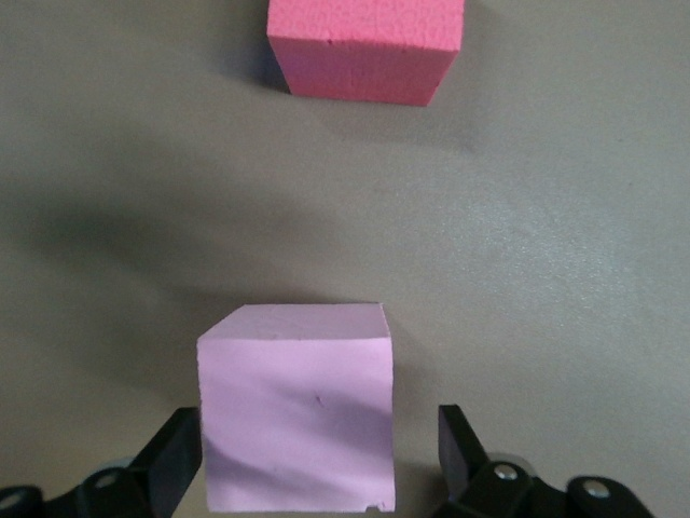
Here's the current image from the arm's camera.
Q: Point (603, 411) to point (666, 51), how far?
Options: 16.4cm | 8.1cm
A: 16.4cm
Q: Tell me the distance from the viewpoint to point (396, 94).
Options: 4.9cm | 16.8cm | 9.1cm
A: 16.8cm
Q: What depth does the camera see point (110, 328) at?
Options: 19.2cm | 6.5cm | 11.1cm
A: 19.2cm
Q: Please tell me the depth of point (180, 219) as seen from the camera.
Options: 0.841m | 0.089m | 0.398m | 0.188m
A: 0.188m
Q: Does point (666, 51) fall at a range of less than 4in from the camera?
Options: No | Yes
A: No
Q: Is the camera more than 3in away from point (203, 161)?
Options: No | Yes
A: Yes
